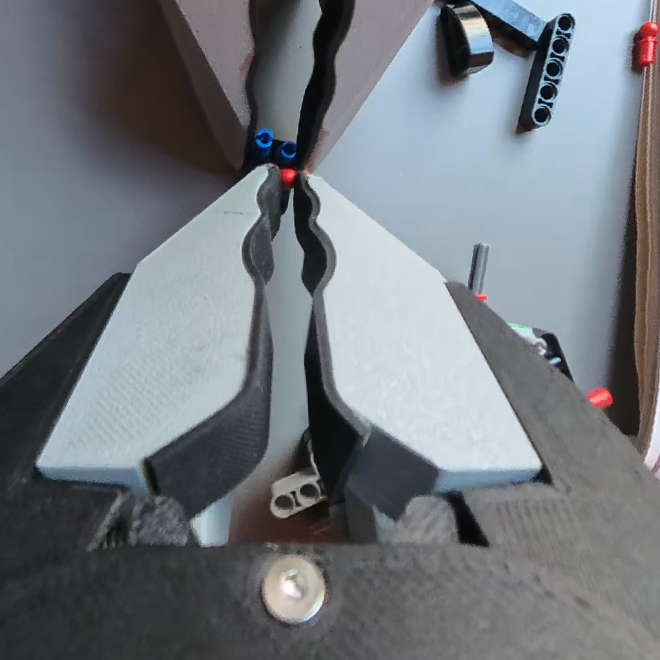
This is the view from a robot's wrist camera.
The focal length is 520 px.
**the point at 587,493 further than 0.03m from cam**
yes

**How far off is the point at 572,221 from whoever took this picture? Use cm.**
18.4

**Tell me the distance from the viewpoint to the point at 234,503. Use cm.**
17.6

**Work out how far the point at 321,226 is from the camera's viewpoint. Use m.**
0.109

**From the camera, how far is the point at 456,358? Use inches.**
3.3

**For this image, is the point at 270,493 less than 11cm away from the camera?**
no

